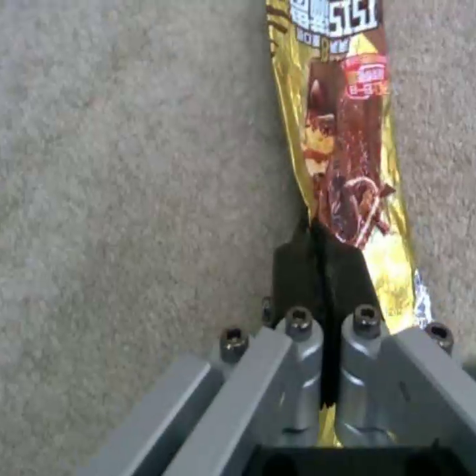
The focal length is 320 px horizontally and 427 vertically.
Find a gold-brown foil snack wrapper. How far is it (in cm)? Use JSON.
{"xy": [327, 43], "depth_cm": 14.9}
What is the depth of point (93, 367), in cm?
12.6
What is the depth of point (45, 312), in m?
0.127
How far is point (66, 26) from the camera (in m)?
0.157
